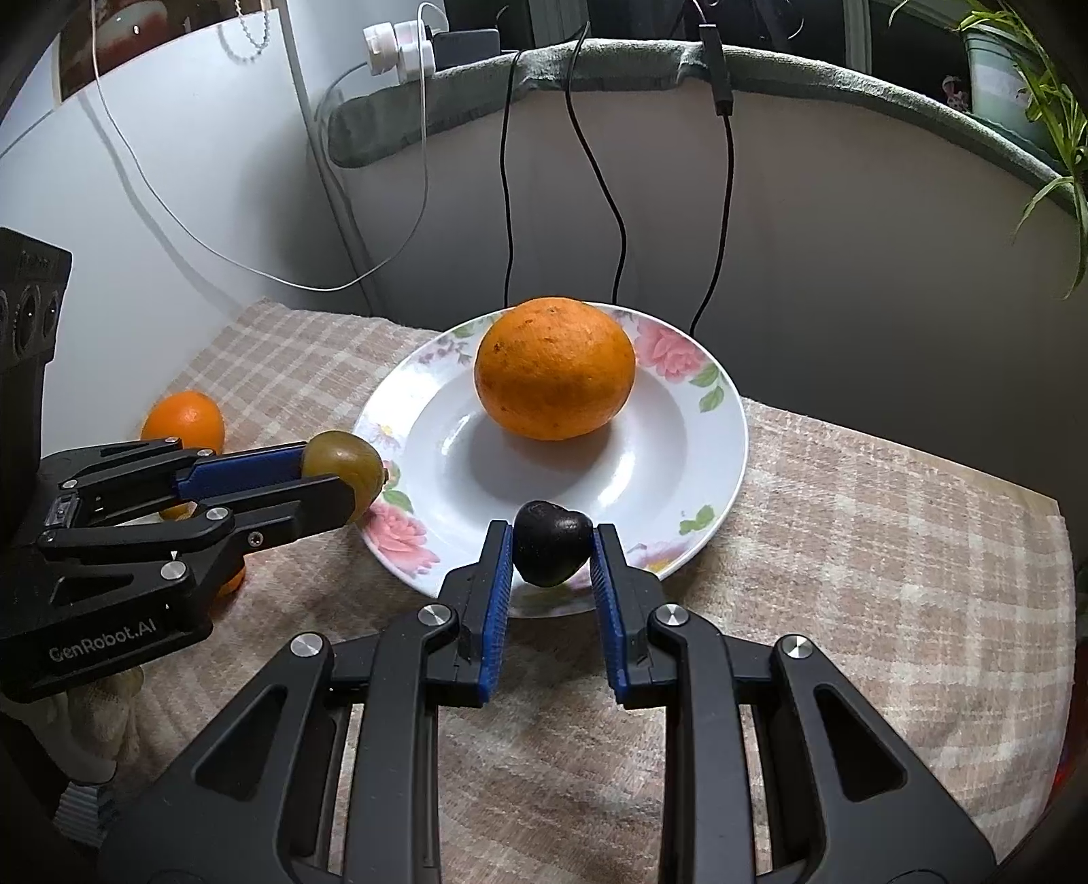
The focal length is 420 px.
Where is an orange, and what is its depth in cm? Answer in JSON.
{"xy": [553, 360], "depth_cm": 16.0}
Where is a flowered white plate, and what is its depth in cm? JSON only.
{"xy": [663, 474], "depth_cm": 17.2}
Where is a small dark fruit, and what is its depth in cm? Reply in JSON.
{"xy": [553, 538], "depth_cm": 11.1}
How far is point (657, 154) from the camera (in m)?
0.251
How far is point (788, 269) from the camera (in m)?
0.262
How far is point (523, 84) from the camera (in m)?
0.240
